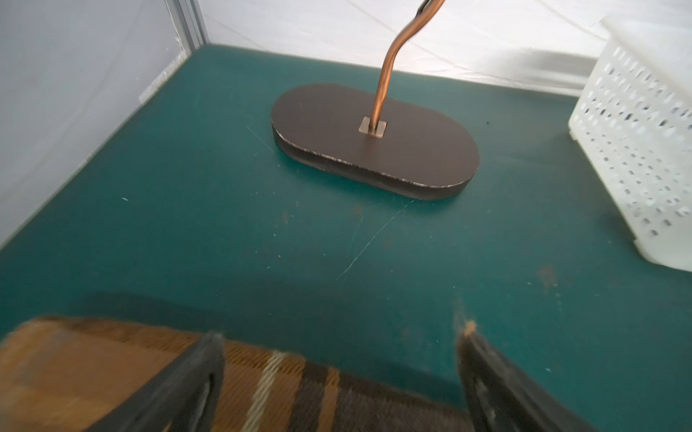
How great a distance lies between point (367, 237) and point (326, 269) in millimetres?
43

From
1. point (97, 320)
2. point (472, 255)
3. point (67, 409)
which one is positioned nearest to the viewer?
point (67, 409)

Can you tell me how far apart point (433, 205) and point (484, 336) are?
10.4 cm

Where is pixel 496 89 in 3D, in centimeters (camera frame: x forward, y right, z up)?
(35.6, 22.6, 16.9)

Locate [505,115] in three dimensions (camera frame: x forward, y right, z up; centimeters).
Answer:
(31.9, 21.4, 11.8)

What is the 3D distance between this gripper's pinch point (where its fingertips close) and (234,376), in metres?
0.071

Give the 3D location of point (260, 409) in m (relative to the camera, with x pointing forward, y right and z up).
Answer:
(0.117, -0.040, -0.090)

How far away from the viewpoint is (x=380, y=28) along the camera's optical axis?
0.343m

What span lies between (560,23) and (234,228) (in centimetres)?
46.7

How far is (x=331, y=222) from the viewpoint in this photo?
204 mm

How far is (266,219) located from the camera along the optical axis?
20.1 centimetres

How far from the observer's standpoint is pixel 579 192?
0.812 ft

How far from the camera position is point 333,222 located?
0.672 ft

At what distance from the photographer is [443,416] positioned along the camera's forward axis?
116mm

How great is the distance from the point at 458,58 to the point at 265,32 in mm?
291

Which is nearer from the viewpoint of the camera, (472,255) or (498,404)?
(498,404)

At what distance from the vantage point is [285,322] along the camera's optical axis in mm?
159

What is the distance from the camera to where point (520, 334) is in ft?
0.546

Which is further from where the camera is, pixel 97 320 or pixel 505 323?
pixel 505 323

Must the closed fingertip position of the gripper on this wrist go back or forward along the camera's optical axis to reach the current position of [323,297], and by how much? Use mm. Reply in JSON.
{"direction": "forward", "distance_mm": 75}

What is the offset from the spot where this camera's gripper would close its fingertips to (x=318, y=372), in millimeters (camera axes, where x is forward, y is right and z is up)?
(33, -14, -30)

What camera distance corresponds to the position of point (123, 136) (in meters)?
0.246

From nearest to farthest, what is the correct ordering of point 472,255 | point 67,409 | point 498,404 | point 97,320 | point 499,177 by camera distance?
point 498,404 < point 67,409 < point 97,320 < point 472,255 < point 499,177

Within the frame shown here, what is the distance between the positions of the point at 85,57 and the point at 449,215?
1.236 ft

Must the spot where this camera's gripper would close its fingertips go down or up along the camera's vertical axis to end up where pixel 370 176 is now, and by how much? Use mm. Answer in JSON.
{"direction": "up", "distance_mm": 80}

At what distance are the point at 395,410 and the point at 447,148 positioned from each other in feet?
0.693

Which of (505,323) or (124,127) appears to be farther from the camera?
(124,127)
